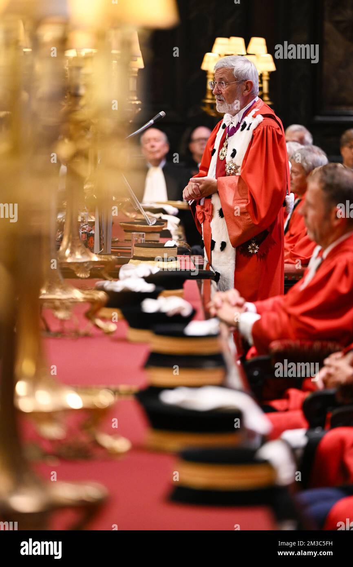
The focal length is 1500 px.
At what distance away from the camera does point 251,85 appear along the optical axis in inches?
330

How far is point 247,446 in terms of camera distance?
2.65 m

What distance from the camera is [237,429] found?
2803 mm

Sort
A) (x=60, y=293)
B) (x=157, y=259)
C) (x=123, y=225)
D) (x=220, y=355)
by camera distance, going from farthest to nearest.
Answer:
(x=123, y=225)
(x=157, y=259)
(x=60, y=293)
(x=220, y=355)

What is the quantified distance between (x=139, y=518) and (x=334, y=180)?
304 cm

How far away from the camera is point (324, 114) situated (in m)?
19.7

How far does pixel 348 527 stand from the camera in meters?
3.64

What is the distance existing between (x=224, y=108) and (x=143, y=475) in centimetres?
616

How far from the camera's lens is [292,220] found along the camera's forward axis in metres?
12.5

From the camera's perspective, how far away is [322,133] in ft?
64.5

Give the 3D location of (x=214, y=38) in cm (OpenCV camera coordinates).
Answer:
(49, -318, 1952)

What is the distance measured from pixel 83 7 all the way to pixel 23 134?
211mm

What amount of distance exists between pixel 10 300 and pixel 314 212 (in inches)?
118

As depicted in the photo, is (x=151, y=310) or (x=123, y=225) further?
(x=123, y=225)

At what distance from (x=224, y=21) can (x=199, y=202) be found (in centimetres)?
1087

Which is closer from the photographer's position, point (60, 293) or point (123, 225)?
point (60, 293)

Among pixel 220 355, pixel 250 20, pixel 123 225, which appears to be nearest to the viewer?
pixel 220 355

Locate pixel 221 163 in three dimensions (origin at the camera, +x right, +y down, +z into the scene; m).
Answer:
(0.26, -0.69, 8.66)

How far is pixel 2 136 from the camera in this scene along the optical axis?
89.4 inches

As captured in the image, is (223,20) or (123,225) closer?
(123,225)

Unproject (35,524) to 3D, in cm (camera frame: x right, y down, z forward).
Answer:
(-21, 35, 220)
